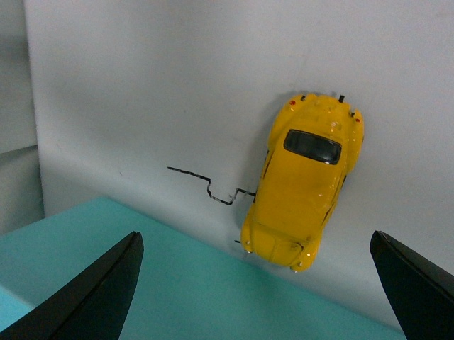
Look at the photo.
**Suppose the image is cut down the middle and the two halves trade places. Would the yellow beetle toy then sit in the left-hand half?
1: no 2: yes**
2

**Would moving the yellow beetle toy a bit to the left, as the camera sees it, bring it sideways closer to the thin dark squiggle?
1: no 2: yes**
2

**Suppose a cable pulls the thin dark squiggle and the yellow beetle toy toward the lens at the same speed. Does the thin dark squiggle arrive first?
1: no 2: yes**
1

